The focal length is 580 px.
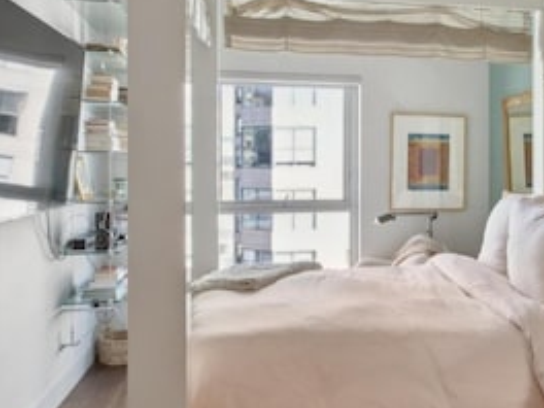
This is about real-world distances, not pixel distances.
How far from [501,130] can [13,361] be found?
11.3 feet

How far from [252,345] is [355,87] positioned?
3.11m

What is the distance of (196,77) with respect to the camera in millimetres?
4247

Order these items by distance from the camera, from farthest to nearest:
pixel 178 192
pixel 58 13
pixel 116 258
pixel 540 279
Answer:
pixel 116 258
pixel 58 13
pixel 540 279
pixel 178 192

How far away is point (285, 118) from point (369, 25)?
1.32 meters

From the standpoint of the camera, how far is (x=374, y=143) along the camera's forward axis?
14.9 feet

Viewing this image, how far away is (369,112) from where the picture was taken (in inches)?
179

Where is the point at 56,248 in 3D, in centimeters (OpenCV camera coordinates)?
(-111, 23, 356)

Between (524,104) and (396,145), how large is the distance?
42.2 inches

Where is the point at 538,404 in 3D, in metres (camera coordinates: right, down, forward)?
(0.89, 0.67, 1.81)

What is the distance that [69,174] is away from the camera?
3.28m

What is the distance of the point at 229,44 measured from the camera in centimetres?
361

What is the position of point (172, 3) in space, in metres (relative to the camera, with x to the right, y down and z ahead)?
(-0.25, -0.54, 1.63)

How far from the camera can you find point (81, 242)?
149 inches

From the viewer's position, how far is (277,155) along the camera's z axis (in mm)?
4727

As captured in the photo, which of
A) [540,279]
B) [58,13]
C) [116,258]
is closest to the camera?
[540,279]

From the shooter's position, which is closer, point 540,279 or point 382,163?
point 540,279

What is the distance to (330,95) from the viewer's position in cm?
467

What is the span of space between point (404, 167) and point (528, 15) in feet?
5.09

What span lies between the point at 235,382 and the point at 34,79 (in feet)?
5.38

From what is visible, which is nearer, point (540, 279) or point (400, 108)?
point (540, 279)

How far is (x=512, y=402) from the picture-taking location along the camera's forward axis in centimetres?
182
